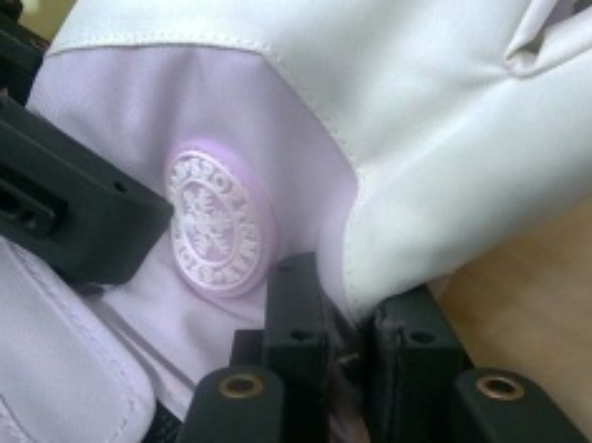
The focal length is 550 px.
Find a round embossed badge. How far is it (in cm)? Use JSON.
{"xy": [212, 225], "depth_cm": 9.7}
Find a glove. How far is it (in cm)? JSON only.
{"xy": [406, 114], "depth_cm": 8.3}
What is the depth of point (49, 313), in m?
0.103
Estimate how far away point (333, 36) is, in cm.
8.2
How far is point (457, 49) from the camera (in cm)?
7.7
